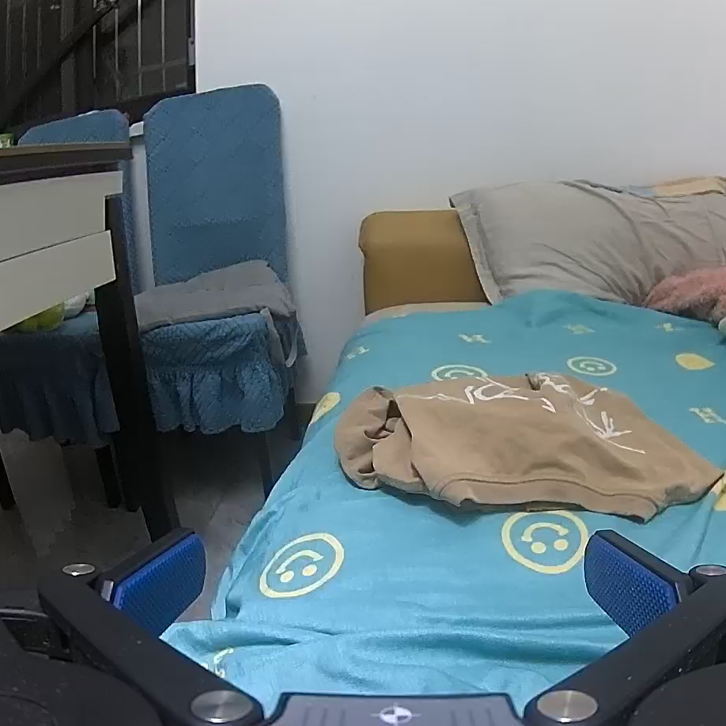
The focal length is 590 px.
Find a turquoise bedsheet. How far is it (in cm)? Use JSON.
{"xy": [345, 589], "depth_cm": 42.2}
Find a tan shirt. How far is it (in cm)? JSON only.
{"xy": [547, 440], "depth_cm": 52.8}
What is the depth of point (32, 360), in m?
1.080
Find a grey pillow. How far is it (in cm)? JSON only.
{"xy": [573, 236], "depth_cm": 117.6}
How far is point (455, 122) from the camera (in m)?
1.316
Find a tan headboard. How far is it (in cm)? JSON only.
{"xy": [415, 250], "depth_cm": 128.2}
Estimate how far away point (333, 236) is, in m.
1.441
